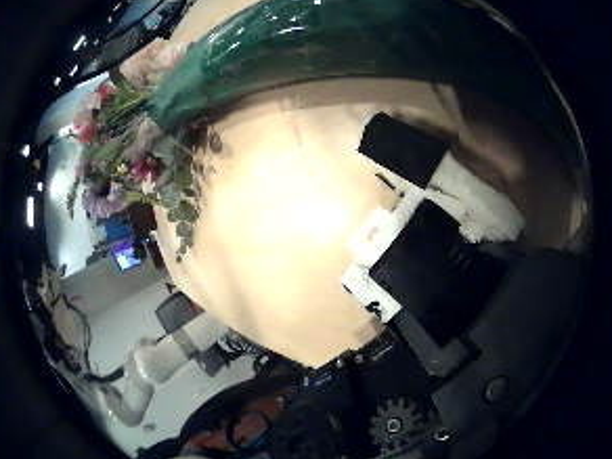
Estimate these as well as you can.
[request] Looking at this photo, what's the depth of pixel 208,239?
[reply] 0.167 metres
[request] In three-dimensional space, how far apart are pixel 290,271 and pixel 177,189?
[reply] 0.127 metres
[request] Please determine how far apart pixel 411,122 and pixel 269,147 are.
[reply] 0.073 metres
[request] Given pixel 269,147 and pixel 177,189, return the one farther from the camera.
[reply] pixel 177,189
[request] Estimate the distance that separates pixel 235,179 and pixel 208,239.
[reply] 0.100 metres
[request] How much distance separates the camera from pixel 319,126?
[reply] 0.065 metres
[request] Is it pixel 235,179 or pixel 411,122 that's farther from the camera?
[reply] pixel 235,179
[request] What is the depth value of pixel 290,271?
[reply] 0.107 metres
